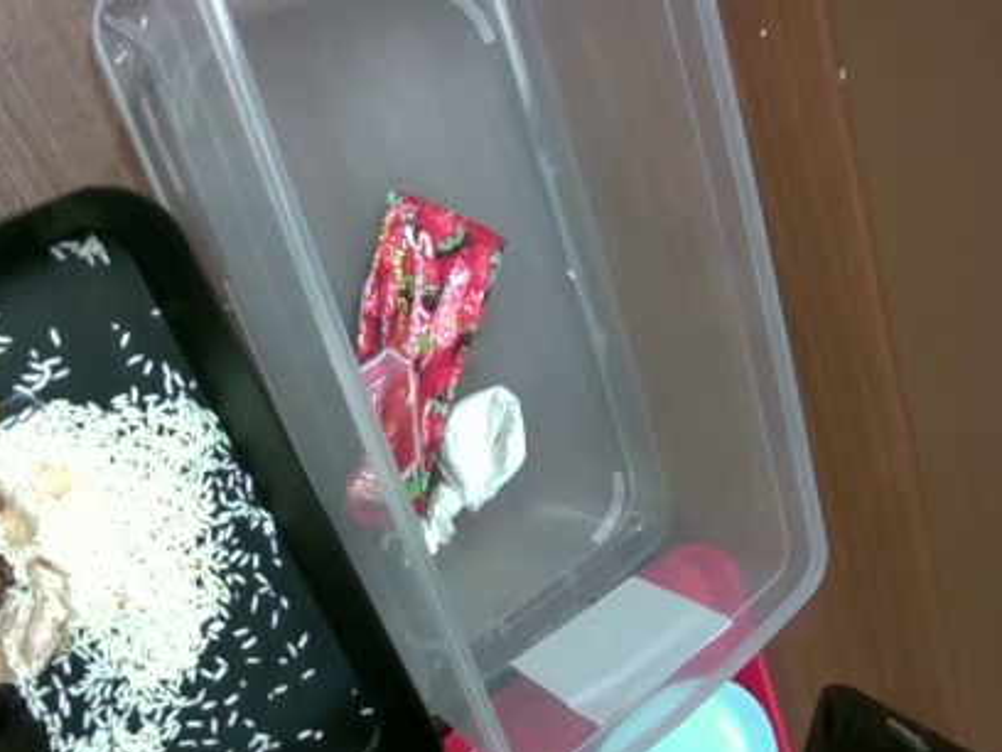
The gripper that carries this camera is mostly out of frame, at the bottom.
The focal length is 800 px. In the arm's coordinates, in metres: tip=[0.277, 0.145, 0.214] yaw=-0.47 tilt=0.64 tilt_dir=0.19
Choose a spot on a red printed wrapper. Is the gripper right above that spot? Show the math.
Red printed wrapper: pixel (438, 249)
Where the gripper would land: (108, 487)
Offset right in the picture ≈ 0.129 m
Offset up in the picture ≈ 0.095 m
Picture right, in the arm's axes = (cos(yaw), sin(yaw)) = (cos(-0.47), sin(-0.47)) = (0.892, -0.453)
Picture up, in the arm's axes = (-sin(yaw), cos(yaw)) = (0.453, 0.892)
Move = offset right × picture right + offset up × picture up = 0.129 × (0.892, -0.453) + 0.095 × (0.453, 0.892) = (0.158, 0.026) m
New position = tip + move = (0.277, 0.145) + (0.158, 0.026) = (0.435, 0.171) m
Length of the move = √(0.158² + 0.026²) = 0.160 m
Lined up (within 0.02 m)? 0.160 ≥ 0.02, so no
